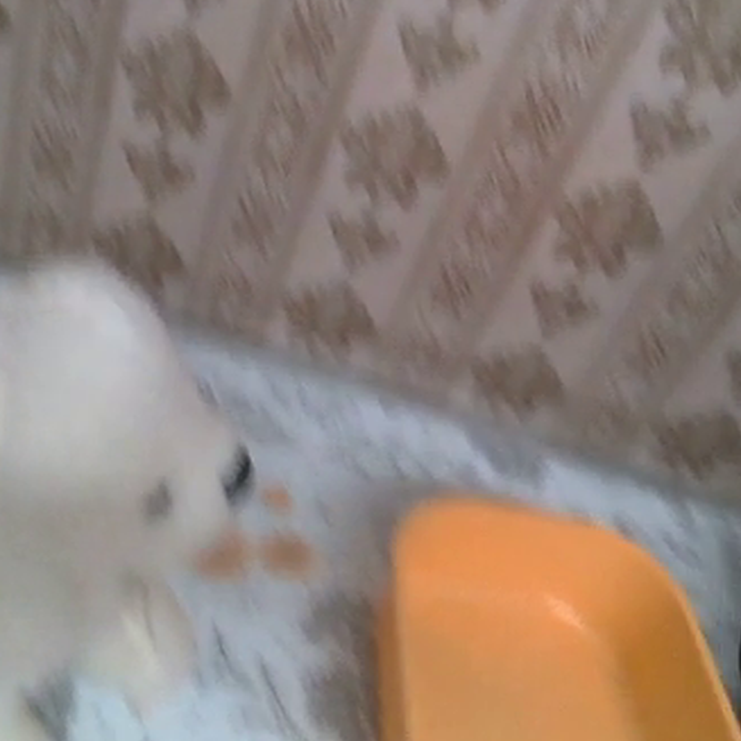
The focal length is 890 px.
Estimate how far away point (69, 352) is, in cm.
26.6
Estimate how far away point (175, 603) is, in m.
0.410
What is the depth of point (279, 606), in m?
0.464
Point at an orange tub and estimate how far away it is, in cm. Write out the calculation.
Position in the image: (556, 703)
Opposite edges: (381, 669), (714, 669)
Span in pixels = 714 - 381 = 333 px
Physical span ≈ 16.7 cm
Depth = focal length × physical span / span in pixels = 890 × 16.7 / 333 = 44.6 cm
